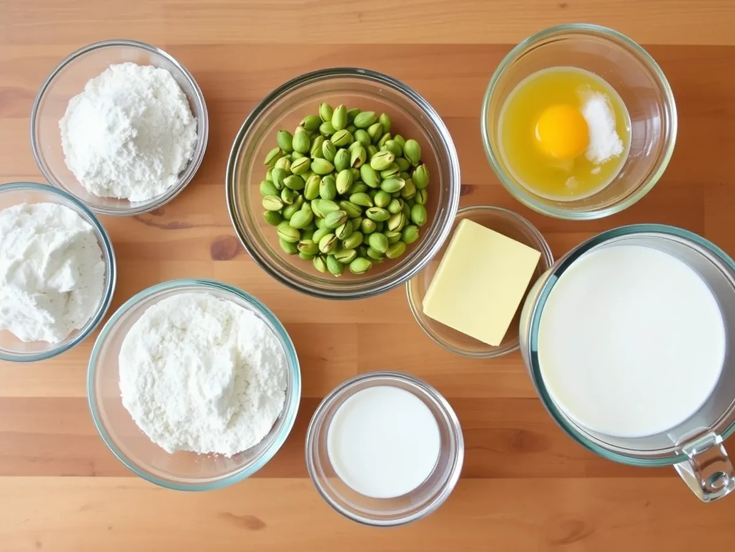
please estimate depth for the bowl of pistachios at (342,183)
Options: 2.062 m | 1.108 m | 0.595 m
0.595 m
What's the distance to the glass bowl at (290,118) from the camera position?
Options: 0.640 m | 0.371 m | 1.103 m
0.640 m
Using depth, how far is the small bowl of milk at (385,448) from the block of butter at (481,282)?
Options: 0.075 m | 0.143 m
0.143 m
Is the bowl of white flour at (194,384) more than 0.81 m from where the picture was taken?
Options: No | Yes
No
